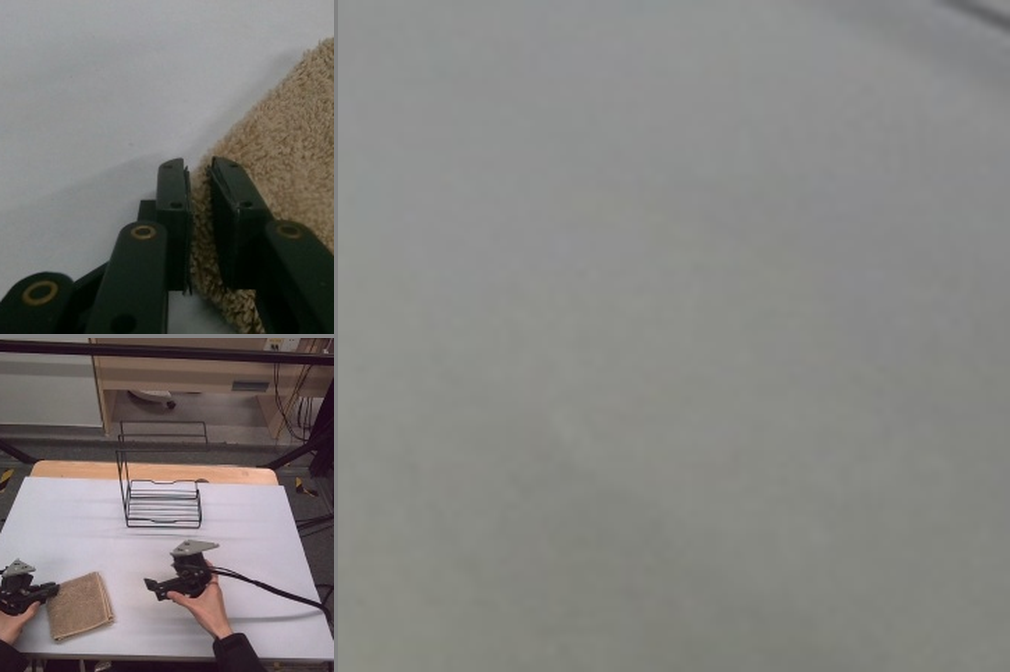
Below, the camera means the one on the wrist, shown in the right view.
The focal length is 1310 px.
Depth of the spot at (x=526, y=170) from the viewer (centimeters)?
22.8 centimetres
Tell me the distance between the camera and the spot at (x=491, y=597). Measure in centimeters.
17.8 centimetres
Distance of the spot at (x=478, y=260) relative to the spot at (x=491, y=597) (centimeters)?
6.3 centimetres
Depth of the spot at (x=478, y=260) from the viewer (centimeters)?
21.6 centimetres
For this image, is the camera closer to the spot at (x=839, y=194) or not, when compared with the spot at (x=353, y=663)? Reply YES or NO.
NO
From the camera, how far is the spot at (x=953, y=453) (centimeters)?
18.8 centimetres
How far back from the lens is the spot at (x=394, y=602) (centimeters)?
17.8 centimetres
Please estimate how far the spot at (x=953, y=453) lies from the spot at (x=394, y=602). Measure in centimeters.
8.0 centimetres
